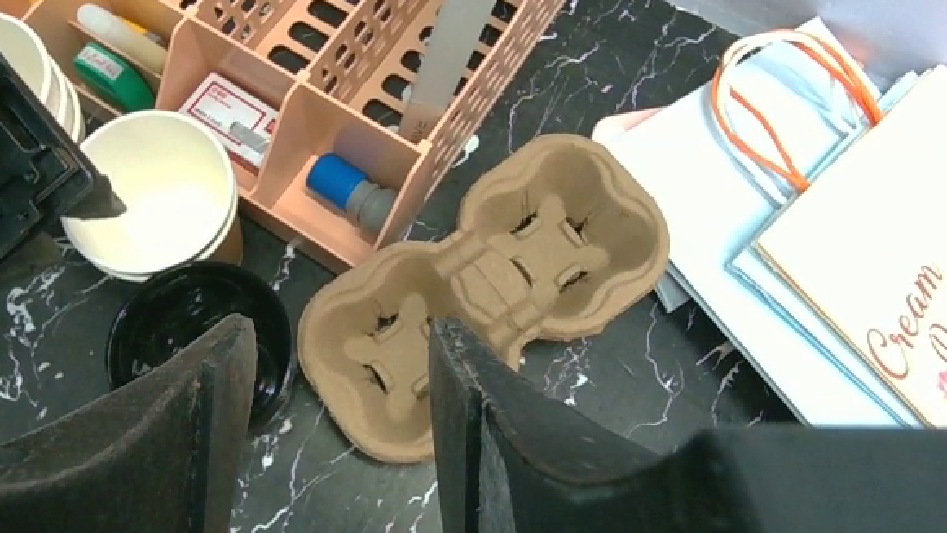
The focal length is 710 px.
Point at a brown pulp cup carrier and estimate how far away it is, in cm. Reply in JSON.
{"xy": [551, 259], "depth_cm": 43.0}
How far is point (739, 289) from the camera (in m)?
0.398
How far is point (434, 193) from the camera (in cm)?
46.4
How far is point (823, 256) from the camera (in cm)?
38.9
